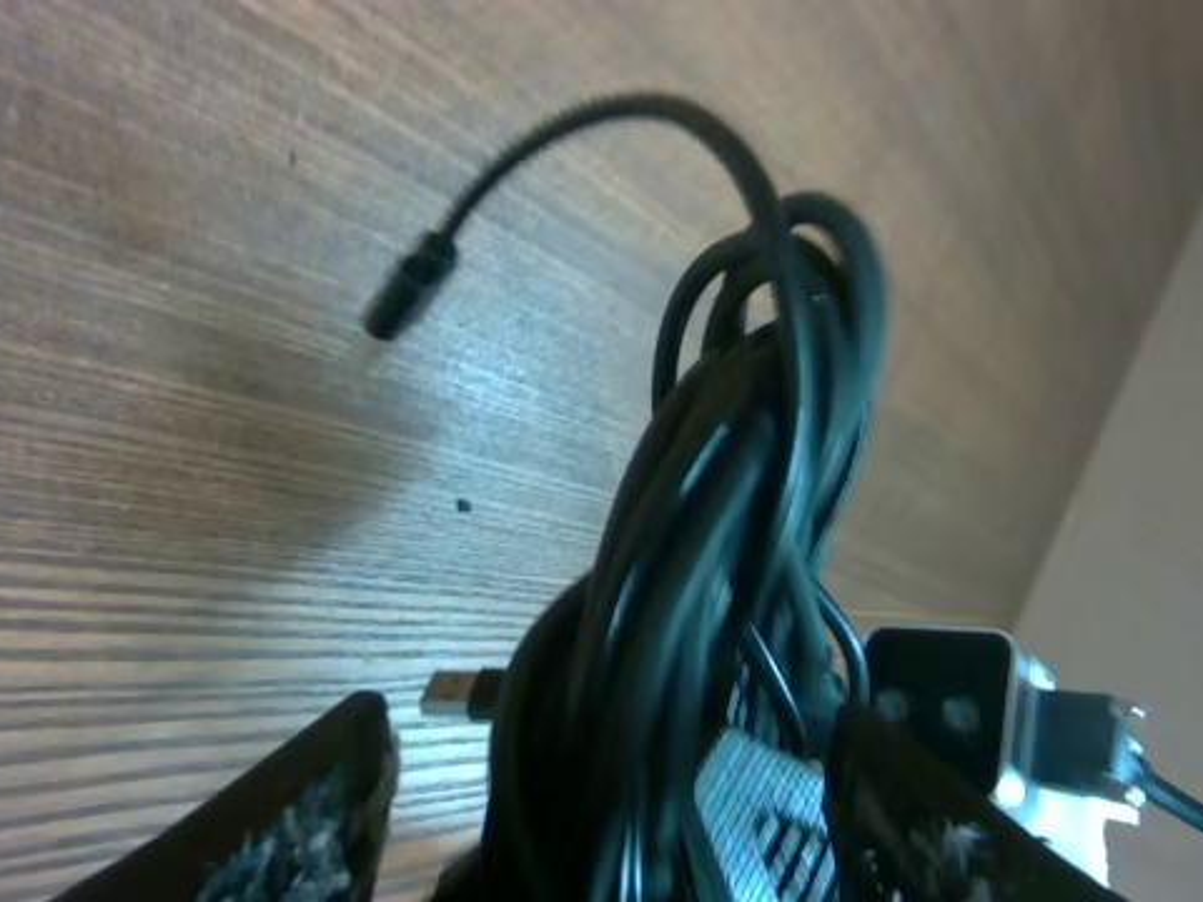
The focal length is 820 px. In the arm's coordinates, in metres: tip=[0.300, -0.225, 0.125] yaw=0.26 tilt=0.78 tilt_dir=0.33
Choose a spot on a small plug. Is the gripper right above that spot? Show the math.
Small plug: pixel (427, 264)
Going straight down, the gripper lands at: (193, 423)
Error right in the image ≈ 0.064 m
Error up in the image ≈ 0.028 m
Image right, in the arm's axes = (cos(yaw), sin(yaw)) = (cos(0.26), sin(0.26)) = (0.966, 0.257)
Image up, in the arm's axes = (-sin(yaw), cos(yaw)) = (-0.257, 0.966)
Move = error right × image right + error up × image up = 0.064 × (0.966, 0.257) + 0.028 × (-0.257, 0.966) = (0.055, 0.043) m
New position = tip + move = (0.300, -0.225) + (0.055, 0.043) = (0.355, -0.182) m
Distance to move = √(0.055² + 0.043²) = 0.070 m
Lined up (within 0.02 m)? 0.070 ≥ 0.02, so no
